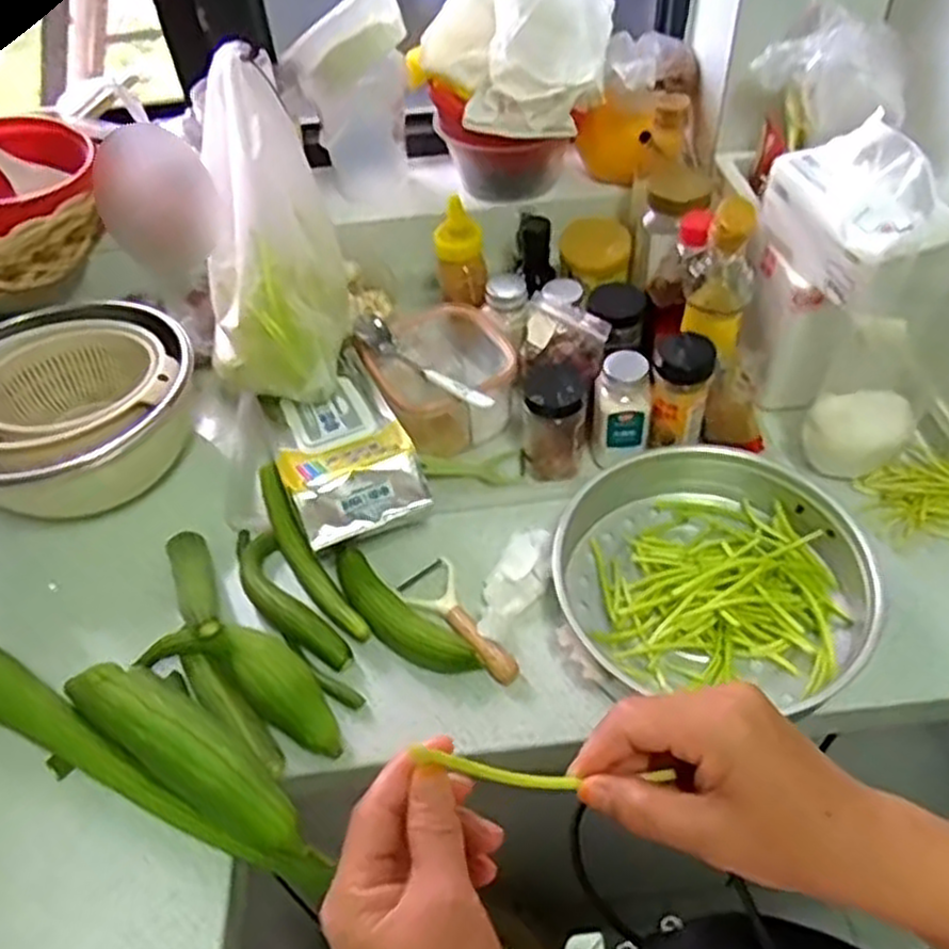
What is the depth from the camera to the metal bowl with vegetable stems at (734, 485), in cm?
67.9
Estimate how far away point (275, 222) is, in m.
0.703
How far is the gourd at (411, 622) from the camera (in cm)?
68.7
